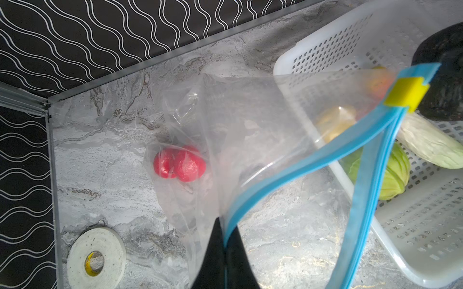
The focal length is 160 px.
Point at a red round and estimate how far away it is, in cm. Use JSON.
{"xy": [188, 164], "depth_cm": 30.7}
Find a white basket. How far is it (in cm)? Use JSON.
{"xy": [378, 34], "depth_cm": 31.3}
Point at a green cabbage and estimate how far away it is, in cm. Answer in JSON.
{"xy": [394, 182], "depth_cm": 22.9}
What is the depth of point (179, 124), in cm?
37.4
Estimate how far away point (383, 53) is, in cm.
32.0
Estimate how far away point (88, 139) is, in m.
0.386
